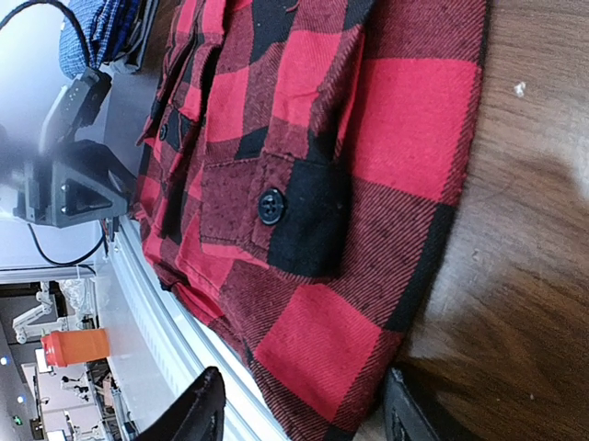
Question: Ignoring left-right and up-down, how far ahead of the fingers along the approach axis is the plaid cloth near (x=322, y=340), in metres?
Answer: 0.011 metres

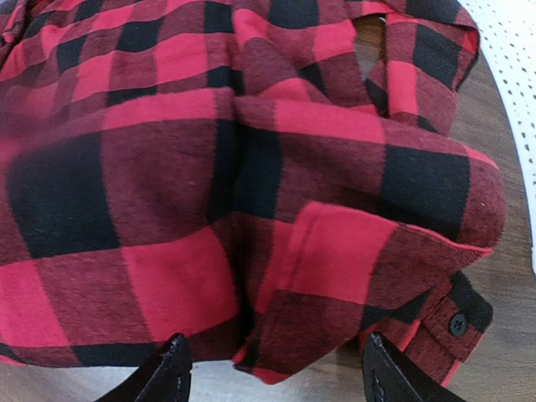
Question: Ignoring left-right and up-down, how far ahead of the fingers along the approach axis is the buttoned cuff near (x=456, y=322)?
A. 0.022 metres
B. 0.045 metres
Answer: A

